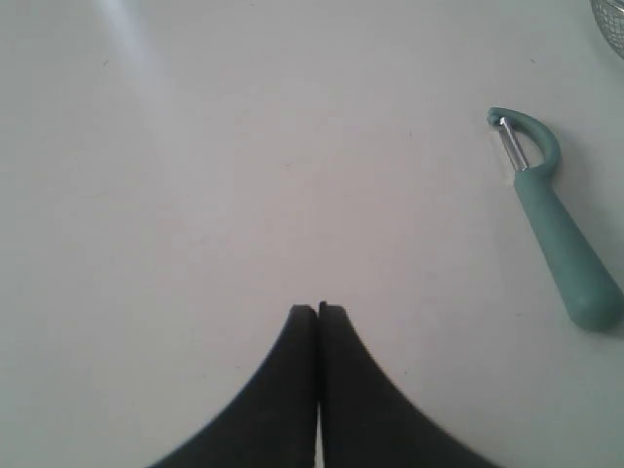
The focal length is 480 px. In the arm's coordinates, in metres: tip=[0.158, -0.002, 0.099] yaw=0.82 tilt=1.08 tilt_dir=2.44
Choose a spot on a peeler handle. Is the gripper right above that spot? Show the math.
Peeler handle: pixel (592, 297)
Spot straight below the gripper: (334, 459)
Gap right in the image ≈ 0.117 m
Gap up in the image ≈ 0.060 m
Image right, in the arm's axes = (cos(yaw), sin(yaw)) = (cos(0.82), sin(0.82)) = (0.682, 0.731)
Image up, in the arm's axes = (-sin(yaw), cos(yaw)) = (-0.731, 0.682)
Move = gap right * image right + gap up * image up = 0.117 * (0.682, 0.731) + 0.060 * (-0.731, 0.682) = (0.036, 0.126) m
Goal = tip + move = (0.158, -0.002) + (0.036, 0.126) = (0.194, 0.124) m
Distance to move = sqrt(0.036^2 + 0.126^2) = 0.131 m
Lined up (within 0.02 m)? 0.131 >= 0.02, so no
